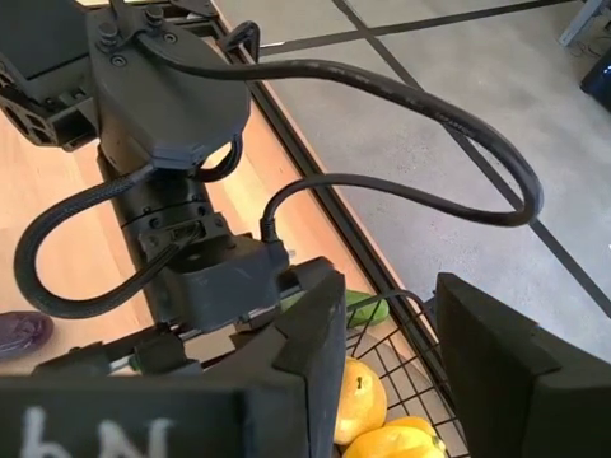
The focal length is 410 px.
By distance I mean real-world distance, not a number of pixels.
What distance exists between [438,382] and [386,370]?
0.061m

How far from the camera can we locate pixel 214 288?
20.4cm

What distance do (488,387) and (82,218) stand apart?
1.593 ft

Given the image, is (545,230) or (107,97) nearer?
(107,97)

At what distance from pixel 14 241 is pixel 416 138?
5.268 feet

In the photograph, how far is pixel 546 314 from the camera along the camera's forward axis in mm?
1428

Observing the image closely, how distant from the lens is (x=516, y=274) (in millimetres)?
1498

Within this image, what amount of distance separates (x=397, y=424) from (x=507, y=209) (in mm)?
1544

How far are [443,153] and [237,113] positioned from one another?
1717 millimetres

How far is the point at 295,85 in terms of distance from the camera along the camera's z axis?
5.972ft

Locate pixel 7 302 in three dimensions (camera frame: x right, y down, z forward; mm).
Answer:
(-278, 69, 412)

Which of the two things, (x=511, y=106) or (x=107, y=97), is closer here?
(x=107, y=97)

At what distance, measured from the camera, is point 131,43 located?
0.667 ft

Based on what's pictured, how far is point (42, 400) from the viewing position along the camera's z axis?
3.8 cm

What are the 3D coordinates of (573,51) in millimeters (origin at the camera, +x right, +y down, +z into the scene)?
(1709, -1135, 2471)

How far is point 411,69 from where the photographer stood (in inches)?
81.01

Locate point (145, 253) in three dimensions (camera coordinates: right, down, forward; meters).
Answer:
(-0.086, 0.013, 0.233)

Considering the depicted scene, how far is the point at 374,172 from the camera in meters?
1.630

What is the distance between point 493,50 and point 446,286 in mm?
2678

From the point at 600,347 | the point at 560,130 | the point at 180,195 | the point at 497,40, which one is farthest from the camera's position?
the point at 497,40

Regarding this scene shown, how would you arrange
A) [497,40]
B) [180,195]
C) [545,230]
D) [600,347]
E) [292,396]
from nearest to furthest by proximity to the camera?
[292,396], [180,195], [600,347], [545,230], [497,40]

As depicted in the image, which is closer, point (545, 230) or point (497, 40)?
point (545, 230)

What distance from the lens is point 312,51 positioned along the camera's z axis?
199.6 centimetres
